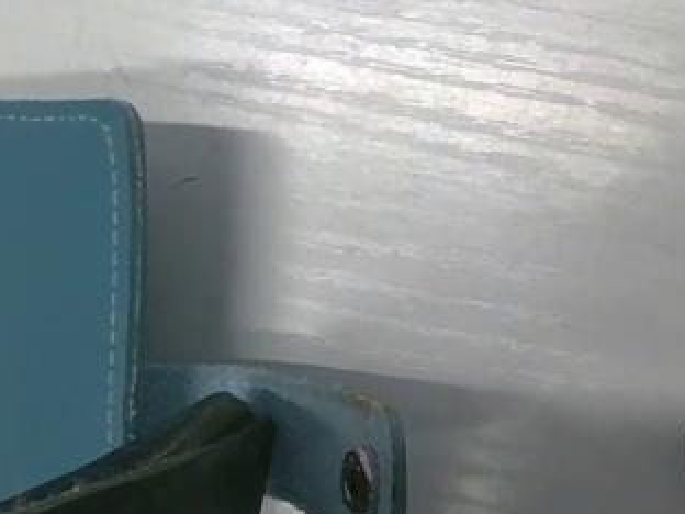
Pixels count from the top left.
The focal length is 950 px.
<question>How distant is the spot at pixel (565,168) from the spot at pixel (369,460)?
(a) 25.6 centimeters (b) 12.0 centimeters (c) 2.6 centimeters (d) 5.6 centimeters</question>
<answer>d</answer>
<question>How far does the spot at pixel (398,405) sit from the spot at pixel (231,62)?
(a) 13.8 centimeters (b) 29.2 centimeters (c) 3.1 centimeters (d) 6.5 centimeters</question>
<answer>d</answer>
<question>Tell me the distance from the camera to the spot at pixel (398,405).
(a) 10.2 centimeters (b) 16.3 centimeters</question>
<answer>b</answer>
